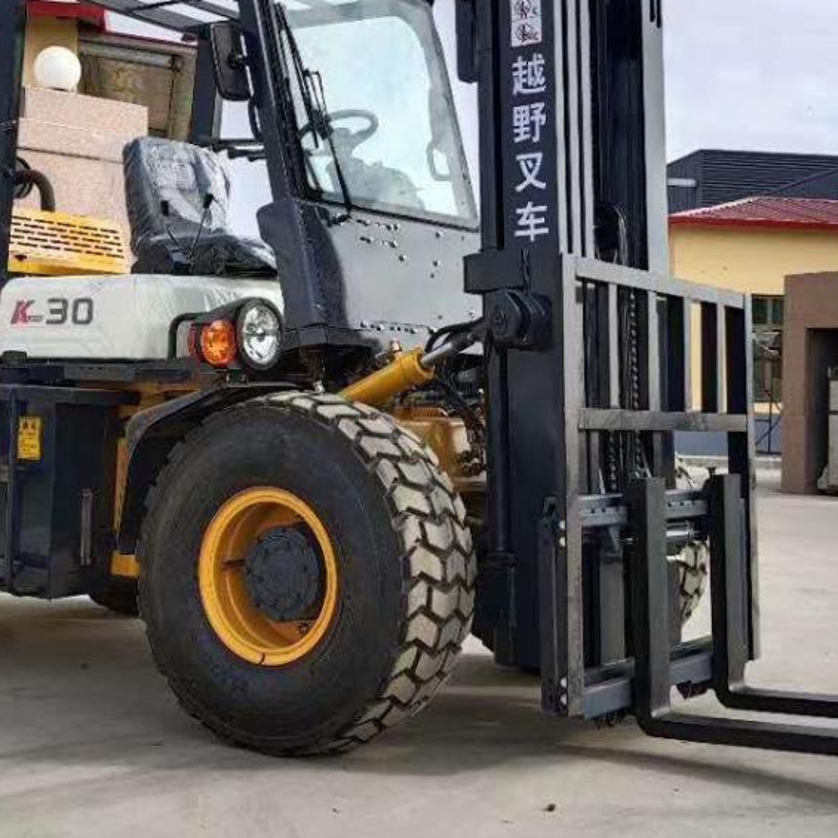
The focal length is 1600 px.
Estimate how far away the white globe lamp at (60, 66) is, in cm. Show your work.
Edge pixels: (33, 69), (82, 69)
Real size ~ 24.9 cm
Size in pixels = 82 - 33 = 49 px
Depth = focal length * real size / size in pixels = 1600 * 24.9 / 49 = 813.1 cm
